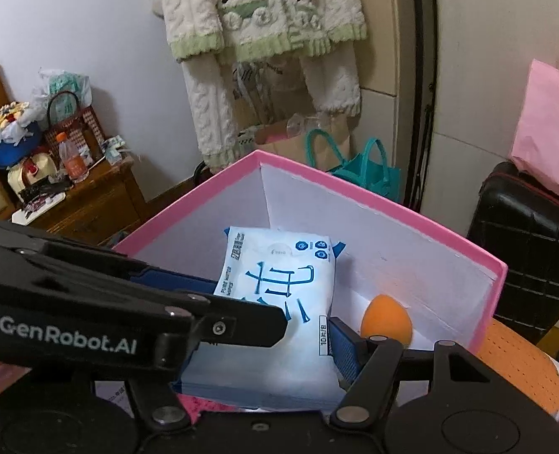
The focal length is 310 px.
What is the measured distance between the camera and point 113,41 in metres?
0.946

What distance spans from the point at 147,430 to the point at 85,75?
1.320 m

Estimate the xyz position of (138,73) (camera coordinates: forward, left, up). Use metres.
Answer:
(1.093, 0.569, 0.652)

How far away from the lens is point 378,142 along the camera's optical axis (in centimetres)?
80.1

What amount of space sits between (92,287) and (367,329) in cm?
20.5

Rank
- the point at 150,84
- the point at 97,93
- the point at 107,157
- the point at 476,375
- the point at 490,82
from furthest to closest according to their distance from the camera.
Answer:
the point at 150,84 → the point at 97,93 → the point at 107,157 → the point at 490,82 → the point at 476,375

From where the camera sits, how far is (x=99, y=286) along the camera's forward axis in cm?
6.9

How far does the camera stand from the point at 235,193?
0.254m

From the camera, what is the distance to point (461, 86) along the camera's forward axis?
0.660 m

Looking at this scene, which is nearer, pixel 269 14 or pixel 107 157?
pixel 269 14

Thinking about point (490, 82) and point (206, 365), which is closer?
point (206, 365)

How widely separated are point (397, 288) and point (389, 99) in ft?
3.031

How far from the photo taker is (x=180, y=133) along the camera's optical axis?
136.4 cm

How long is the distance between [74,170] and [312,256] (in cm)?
95.5

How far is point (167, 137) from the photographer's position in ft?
4.354

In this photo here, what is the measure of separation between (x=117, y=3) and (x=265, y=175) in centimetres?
119.9

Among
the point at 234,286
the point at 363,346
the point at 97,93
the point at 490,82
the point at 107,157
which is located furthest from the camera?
the point at 97,93

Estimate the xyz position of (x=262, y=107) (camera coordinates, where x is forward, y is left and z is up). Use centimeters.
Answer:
(131.9, 7.0, 53.2)

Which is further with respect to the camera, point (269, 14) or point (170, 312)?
point (269, 14)

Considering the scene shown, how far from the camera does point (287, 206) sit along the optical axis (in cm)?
26.9

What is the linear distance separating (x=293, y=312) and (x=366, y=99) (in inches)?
41.84

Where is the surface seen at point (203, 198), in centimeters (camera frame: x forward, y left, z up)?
(23.0, 5.7, 2.2)

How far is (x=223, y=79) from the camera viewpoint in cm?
77.3
